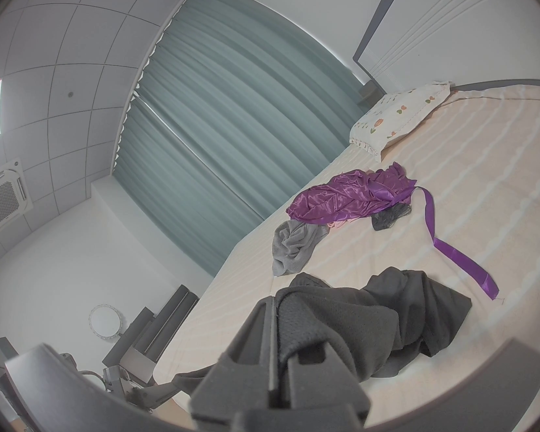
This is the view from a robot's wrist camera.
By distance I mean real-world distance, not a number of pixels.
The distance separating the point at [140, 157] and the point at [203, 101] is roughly 139.2 cm.
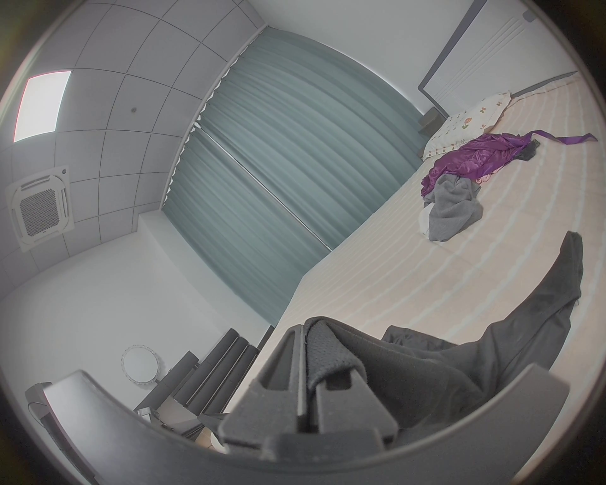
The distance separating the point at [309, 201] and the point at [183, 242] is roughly 218.7 cm.
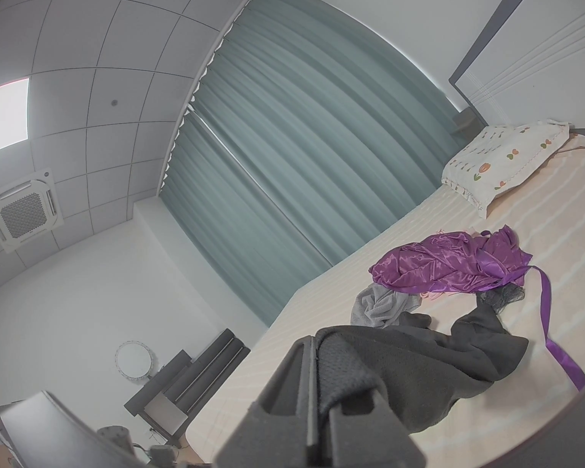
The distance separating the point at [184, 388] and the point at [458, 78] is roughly 354.0 cm.
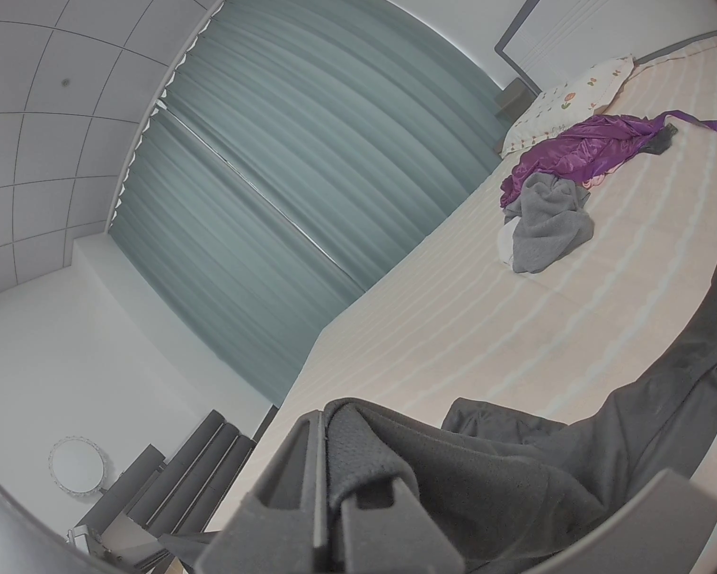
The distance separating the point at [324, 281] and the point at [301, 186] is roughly 71.1 cm.
